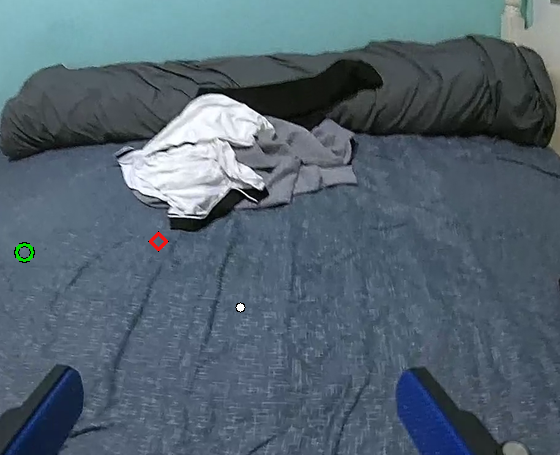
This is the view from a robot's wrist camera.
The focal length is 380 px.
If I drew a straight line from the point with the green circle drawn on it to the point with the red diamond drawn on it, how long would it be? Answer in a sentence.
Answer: Between the point with the green circle drawn on it and the point with the red diamond drawn on it, the distance is 295 mm.
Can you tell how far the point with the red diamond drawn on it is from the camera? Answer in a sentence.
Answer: The point with the red diamond drawn on it lies at roughly 643 mm from the camera.
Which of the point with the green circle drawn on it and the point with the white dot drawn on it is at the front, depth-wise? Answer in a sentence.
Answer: Weighing the point with the green circle drawn on it against the point with the white dot drawn on it for camera distance, the nearer is the point with the white dot drawn on it.
